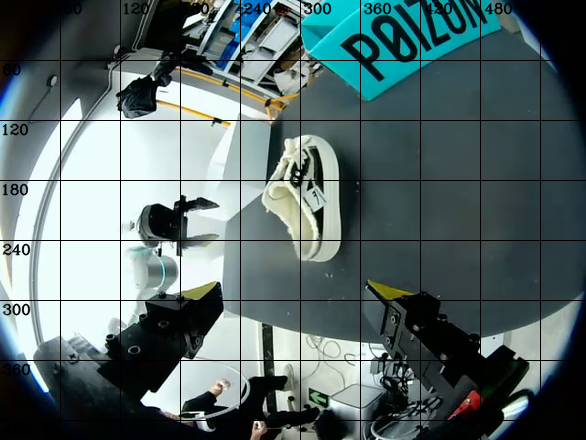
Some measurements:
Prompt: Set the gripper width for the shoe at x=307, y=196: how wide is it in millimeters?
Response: 138 millimetres

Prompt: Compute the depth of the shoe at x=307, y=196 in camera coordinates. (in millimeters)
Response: 306 millimetres

